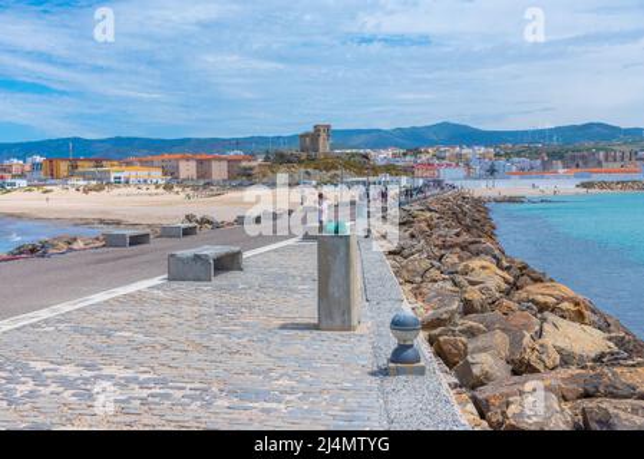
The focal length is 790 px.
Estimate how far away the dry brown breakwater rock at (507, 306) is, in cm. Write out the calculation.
Edges: (493, 304), (518, 310)
Physical size ≈ 36.6 cm
Apparent size = √((518 − 493)² + (310 − 304)²) = 26 px
Depth = focal length × physical size ÷ apparent size = 790 × 36.6 ÷ 26 = 1112.1 cm
